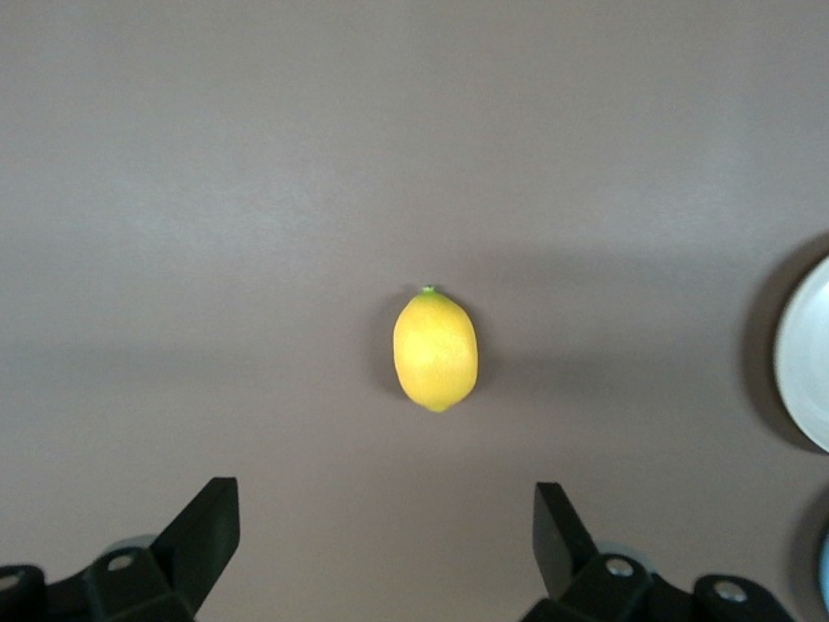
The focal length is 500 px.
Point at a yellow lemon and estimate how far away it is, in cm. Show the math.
Position in the image: (435, 350)
Endpoints: (435, 290), (435, 411)
Span in the image = 411 - 290 = 121 px
Real span: about 9.0 cm
Distance from the camera = focal length * real span / span in the image = 500 * 9.0 / 121 = 37.2 cm
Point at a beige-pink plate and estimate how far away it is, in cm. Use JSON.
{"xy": [806, 357], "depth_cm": 40.7}
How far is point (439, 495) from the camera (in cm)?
43.2
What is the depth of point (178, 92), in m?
0.380
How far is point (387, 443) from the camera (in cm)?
42.4
